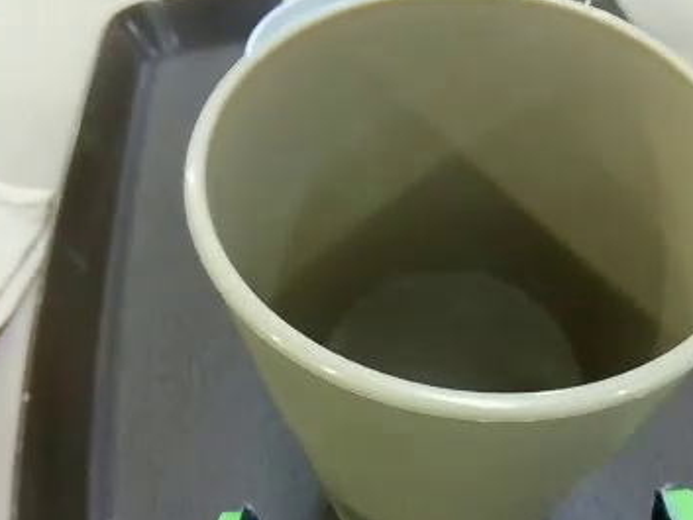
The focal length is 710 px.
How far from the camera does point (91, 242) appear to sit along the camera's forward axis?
0.302 metres

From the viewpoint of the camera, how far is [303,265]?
0.144 m

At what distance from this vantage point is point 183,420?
255 mm

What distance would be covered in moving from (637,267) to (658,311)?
11 mm

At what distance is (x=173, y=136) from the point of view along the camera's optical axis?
0.355 m

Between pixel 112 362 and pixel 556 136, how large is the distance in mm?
201

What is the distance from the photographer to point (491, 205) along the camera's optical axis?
15.8 centimetres

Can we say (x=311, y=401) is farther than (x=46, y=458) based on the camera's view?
No

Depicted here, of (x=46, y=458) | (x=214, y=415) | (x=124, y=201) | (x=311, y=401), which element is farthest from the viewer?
(x=124, y=201)

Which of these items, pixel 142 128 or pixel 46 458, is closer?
pixel 46 458

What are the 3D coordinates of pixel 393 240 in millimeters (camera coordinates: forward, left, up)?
(159, -10, 4)

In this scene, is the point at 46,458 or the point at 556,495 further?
the point at 46,458

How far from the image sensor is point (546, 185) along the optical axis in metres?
0.149

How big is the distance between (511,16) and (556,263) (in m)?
0.062

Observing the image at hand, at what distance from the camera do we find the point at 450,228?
161 mm

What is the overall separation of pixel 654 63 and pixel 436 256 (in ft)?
0.230

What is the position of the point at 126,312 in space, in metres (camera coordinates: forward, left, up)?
(0.288, 0.092, -0.021)

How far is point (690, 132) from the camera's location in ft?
0.367

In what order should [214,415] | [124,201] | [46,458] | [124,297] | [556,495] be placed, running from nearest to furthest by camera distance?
[556,495], [46,458], [214,415], [124,297], [124,201]

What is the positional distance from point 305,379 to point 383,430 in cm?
1.2

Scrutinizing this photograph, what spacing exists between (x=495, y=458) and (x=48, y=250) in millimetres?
239

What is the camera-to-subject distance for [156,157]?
0.347 metres

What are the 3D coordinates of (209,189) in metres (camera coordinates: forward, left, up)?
(0.103, 0.020, 0.010)
